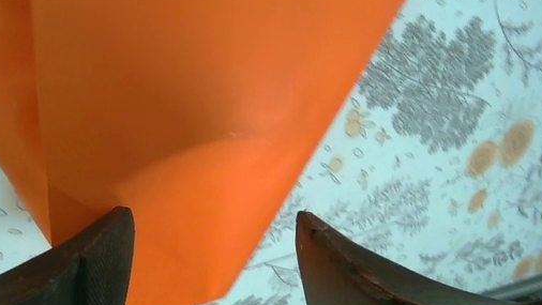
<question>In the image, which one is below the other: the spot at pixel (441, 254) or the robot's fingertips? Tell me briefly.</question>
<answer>The spot at pixel (441, 254) appears below the robot's fingertips in the image.</answer>
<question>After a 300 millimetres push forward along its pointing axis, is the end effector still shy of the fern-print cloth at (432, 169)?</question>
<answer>nope</answer>
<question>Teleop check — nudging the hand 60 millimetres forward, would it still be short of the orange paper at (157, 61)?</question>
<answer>nope</answer>
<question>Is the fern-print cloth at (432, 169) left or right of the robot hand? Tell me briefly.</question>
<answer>Should be right.</answer>
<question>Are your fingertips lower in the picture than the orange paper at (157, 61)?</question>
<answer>Yep.</answer>
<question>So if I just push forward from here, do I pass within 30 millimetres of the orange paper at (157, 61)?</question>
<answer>nope</answer>
